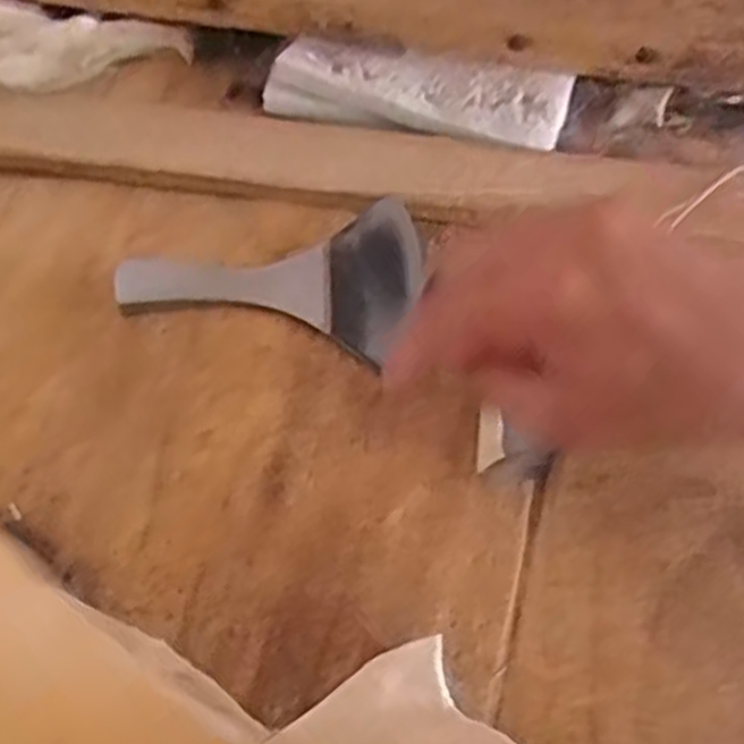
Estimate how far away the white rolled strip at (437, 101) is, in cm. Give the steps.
Endpoints: (269, 71), (567, 113)
Actual size ≈ 15.4 cm
Apparent size = sqrt((567 - 269)^2 + (113 - 71)^2) = 301 px
Focal length ≈ 880 px
Distance from the camera = focal length * actual size / apparent size = 880 * 15.4 / 301 = 45.0 cm
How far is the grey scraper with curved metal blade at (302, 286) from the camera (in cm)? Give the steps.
Endpoints: (118, 306), (419, 234)
Actual size ≈ 14.3 cm
Apparent size = sqrt((419 - 118)^2 + (306 - 234)^2) = 309 px
Distance from the camera = focal length * actual size / apparent size = 880 * 14.3 / 309 = 40.7 cm
